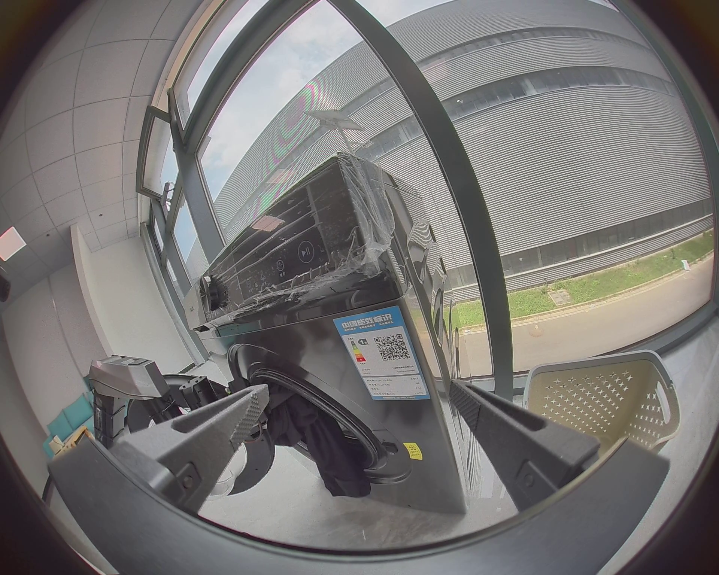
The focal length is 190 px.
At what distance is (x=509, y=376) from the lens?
442mm

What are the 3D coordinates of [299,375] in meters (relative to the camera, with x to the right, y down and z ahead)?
(-0.089, 0.130, 0.267)

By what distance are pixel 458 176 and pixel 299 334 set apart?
44.7cm

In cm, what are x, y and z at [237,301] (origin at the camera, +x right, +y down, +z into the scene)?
(-16.8, 1.9, 24.1)

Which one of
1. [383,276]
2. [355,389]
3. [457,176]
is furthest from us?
[457,176]

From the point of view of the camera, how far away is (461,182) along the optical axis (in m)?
0.373

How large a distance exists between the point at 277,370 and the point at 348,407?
13.3cm

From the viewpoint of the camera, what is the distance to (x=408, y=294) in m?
0.170

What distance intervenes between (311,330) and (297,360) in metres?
0.069

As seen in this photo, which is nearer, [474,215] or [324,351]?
[324,351]

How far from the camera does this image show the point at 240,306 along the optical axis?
0.781ft

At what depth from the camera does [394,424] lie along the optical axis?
0.722 ft

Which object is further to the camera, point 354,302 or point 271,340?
point 271,340

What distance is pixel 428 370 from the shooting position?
0.565 feet

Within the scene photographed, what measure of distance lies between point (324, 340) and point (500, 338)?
1.531ft

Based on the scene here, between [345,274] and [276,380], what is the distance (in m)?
0.255

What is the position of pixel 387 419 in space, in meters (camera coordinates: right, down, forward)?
(0.035, 0.171, 0.222)

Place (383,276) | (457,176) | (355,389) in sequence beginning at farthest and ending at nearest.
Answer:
(457,176) → (355,389) → (383,276)

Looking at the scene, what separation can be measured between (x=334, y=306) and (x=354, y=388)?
4.38 inches

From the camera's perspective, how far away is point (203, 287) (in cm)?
27.2

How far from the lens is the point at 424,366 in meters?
0.171

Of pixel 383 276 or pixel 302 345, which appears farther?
pixel 302 345

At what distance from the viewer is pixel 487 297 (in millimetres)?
424
